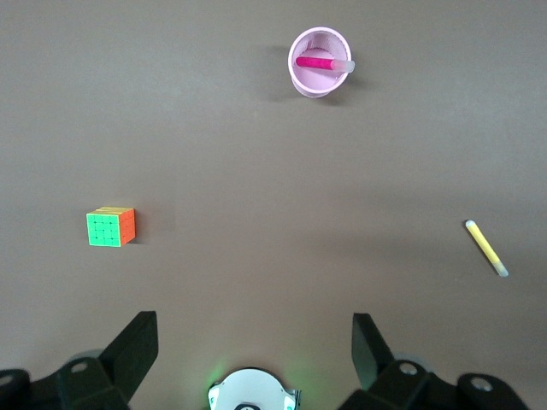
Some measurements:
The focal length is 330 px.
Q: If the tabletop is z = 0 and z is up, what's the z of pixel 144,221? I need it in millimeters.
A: Its height is 0 mm.
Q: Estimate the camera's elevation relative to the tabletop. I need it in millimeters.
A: The camera is at 609 mm.
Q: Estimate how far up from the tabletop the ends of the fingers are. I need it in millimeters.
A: The tips are 463 mm up.
